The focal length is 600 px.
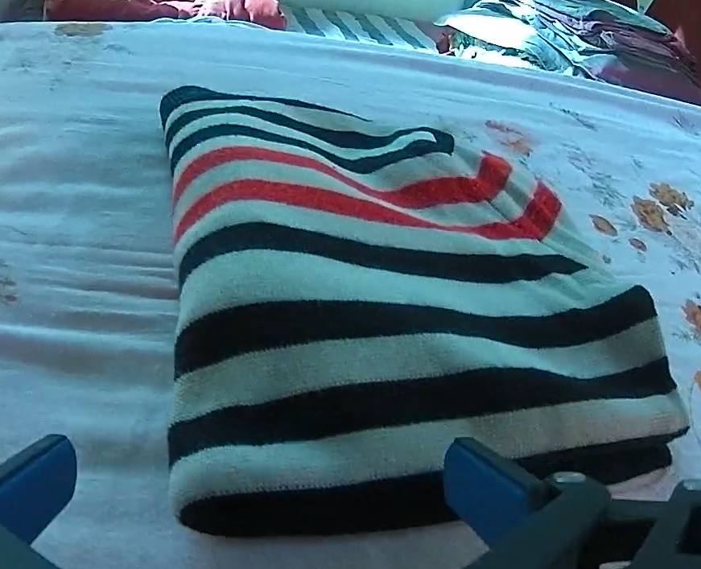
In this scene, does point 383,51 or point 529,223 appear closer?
point 529,223

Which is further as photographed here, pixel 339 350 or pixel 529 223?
pixel 529 223

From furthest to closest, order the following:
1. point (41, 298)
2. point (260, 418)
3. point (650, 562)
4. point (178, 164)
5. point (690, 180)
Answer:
point (690, 180)
point (178, 164)
point (41, 298)
point (260, 418)
point (650, 562)

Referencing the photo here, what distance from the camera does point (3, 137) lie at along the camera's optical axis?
343mm

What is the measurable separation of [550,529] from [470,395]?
0.421 feet

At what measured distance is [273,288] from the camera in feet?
0.724

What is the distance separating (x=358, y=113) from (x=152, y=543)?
377 millimetres

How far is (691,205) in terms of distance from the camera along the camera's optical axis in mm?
510

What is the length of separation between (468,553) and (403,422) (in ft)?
0.201

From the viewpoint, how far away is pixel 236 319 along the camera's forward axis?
0.211 meters

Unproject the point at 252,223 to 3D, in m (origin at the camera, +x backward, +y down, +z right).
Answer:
(-0.255, -0.026, -0.042)

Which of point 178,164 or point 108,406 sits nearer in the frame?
point 108,406

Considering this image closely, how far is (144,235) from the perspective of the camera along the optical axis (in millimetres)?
301

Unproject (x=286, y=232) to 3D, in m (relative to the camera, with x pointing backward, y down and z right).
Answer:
(-0.254, -0.022, -0.027)

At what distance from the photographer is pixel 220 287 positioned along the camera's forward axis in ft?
0.724

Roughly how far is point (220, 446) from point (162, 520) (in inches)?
1.45

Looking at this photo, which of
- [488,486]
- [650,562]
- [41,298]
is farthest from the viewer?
[41,298]

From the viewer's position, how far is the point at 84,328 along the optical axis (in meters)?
0.245

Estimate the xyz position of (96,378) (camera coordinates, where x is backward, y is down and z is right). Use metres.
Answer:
(-0.227, 0.038, -0.103)

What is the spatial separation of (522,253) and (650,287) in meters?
0.154

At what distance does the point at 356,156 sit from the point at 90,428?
22.6cm

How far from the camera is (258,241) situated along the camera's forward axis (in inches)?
9.66

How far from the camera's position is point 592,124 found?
23.42 inches
